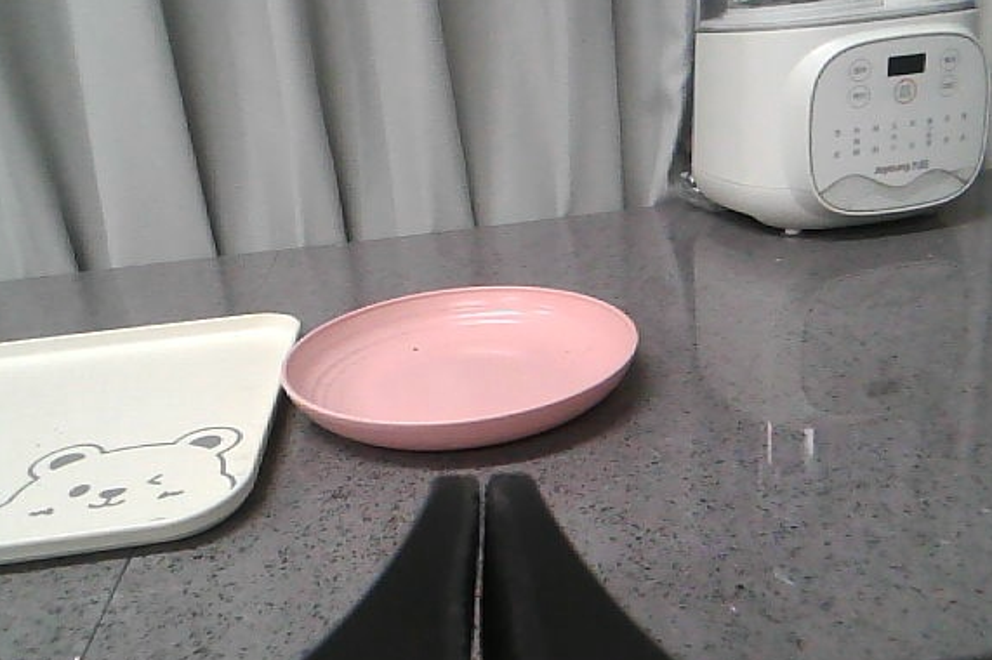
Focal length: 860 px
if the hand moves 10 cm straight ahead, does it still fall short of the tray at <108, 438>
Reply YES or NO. YES
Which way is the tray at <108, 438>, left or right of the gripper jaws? Left
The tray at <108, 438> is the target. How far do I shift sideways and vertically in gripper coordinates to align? 19.8 cm to the left, 15.1 cm down
